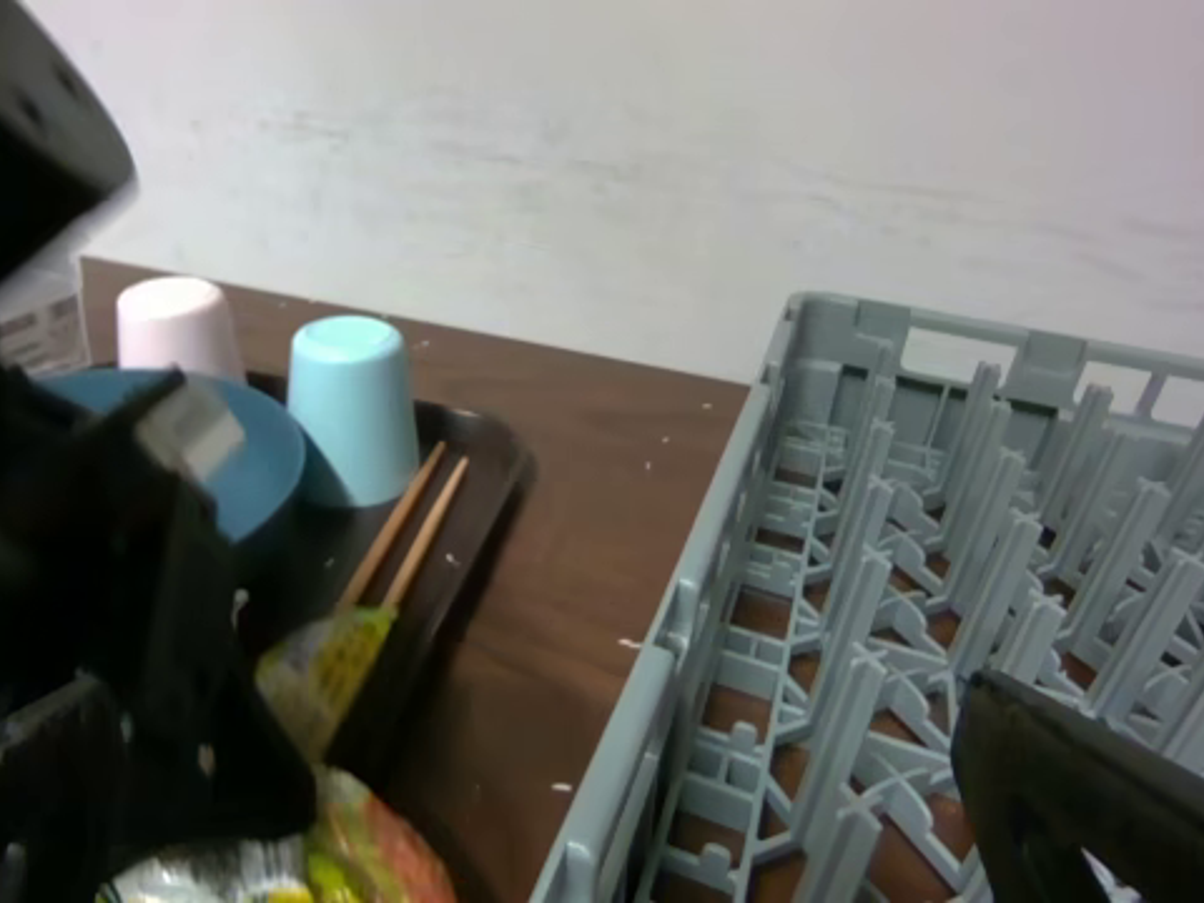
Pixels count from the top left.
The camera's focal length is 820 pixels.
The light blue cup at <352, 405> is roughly 2 in across.
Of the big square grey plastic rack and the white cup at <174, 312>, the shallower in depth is the big square grey plastic rack.
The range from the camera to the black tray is 16 in.
